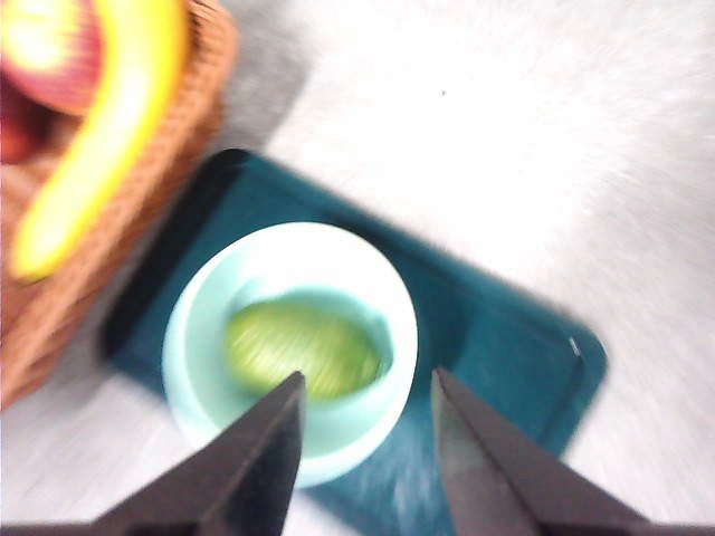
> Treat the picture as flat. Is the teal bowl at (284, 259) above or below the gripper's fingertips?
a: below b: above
b: above
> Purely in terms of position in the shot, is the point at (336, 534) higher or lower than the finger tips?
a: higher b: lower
b: lower
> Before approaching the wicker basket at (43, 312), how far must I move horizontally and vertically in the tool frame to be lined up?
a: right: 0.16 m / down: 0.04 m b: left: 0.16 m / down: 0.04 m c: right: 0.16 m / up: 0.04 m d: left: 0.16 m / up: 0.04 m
b: left: 0.16 m / down: 0.04 m
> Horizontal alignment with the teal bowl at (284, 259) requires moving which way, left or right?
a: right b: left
b: left
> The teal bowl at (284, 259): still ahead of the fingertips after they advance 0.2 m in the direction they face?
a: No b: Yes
a: No
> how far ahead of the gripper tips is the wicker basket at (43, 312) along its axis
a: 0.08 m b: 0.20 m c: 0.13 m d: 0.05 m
c: 0.13 m
